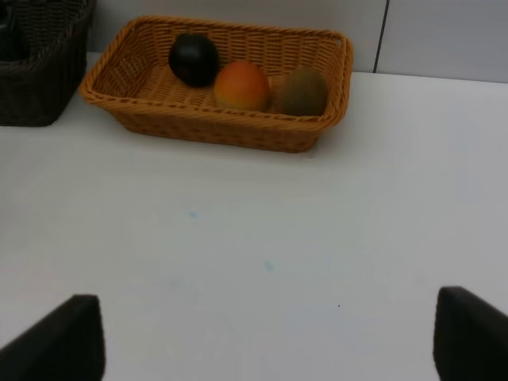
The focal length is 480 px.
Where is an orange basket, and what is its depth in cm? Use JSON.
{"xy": [223, 131], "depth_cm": 53.2}
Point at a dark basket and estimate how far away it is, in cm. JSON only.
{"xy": [32, 88], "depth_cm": 54.0}
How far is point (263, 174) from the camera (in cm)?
53.0
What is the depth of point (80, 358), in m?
0.098
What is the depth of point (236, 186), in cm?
51.8
